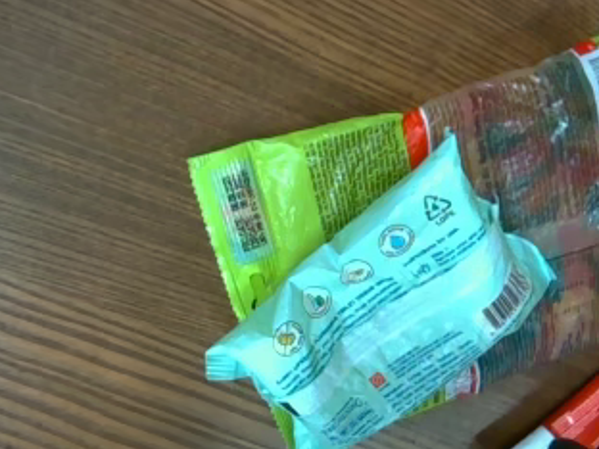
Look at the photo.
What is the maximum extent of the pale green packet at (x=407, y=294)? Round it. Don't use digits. Four inches
